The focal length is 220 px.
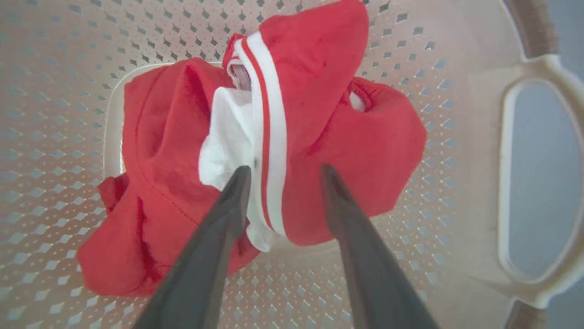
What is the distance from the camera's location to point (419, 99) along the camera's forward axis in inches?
6.31

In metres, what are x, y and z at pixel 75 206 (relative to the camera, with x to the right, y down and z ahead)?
(-0.178, 0.040, 0.178)

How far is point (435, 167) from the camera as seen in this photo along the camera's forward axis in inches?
6.30

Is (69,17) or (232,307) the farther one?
(232,307)

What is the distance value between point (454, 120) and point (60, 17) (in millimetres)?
265

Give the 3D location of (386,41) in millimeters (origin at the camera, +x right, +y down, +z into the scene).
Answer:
(67, -82, 155)

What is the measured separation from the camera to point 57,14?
133 mm

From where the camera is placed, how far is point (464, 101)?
13.5 cm

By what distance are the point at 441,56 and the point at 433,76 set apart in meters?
0.013

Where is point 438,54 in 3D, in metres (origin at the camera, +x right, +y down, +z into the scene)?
(0.093, -0.066, 0.138)

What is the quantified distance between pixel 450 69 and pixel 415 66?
23 millimetres

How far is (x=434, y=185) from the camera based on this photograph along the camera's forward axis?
162 mm

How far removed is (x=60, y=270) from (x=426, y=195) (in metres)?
0.276

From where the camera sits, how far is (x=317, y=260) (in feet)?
0.735

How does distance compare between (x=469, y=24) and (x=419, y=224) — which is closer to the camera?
(x=469, y=24)

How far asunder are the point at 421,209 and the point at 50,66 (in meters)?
0.291

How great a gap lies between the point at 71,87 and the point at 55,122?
0.030 metres

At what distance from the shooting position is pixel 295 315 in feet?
0.559

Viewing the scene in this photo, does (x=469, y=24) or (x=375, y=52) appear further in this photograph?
(x=375, y=52)

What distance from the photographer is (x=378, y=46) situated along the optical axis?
0.162 m

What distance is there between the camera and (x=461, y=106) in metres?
0.137
